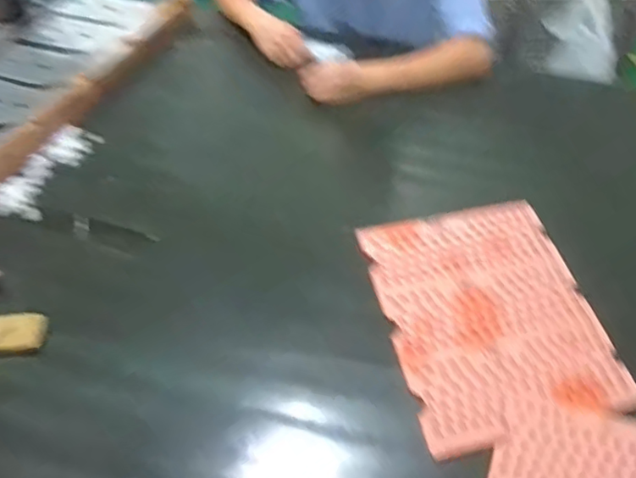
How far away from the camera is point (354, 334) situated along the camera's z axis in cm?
76.5

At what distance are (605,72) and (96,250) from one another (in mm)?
1056

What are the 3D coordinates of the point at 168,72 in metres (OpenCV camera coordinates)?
(-0.254, -0.291, 1.164)

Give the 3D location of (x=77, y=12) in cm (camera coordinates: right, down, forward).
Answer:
(-46.7, -44.8, 137.0)

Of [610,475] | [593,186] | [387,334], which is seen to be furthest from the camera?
[593,186]

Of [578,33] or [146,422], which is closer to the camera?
[146,422]

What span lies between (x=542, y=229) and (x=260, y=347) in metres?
0.461

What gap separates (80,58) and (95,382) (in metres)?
0.699

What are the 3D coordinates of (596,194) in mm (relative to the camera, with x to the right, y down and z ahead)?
(578, -94, 1114)

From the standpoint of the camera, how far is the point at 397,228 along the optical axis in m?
0.869

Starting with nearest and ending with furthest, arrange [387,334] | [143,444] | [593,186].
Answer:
1. [143,444]
2. [387,334]
3. [593,186]

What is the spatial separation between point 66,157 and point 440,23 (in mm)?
733

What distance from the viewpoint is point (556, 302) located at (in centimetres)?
75.0

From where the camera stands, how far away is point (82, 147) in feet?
3.445

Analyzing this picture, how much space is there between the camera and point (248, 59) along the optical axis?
3.898 feet

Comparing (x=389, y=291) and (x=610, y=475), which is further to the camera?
(x=389, y=291)

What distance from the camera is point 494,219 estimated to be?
2.860 feet

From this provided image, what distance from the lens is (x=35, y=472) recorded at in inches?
26.17

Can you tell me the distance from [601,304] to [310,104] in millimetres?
701

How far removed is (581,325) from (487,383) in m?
0.164

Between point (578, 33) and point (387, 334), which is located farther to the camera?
point (578, 33)

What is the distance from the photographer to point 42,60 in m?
1.219

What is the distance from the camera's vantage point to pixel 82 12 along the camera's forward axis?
4.493ft
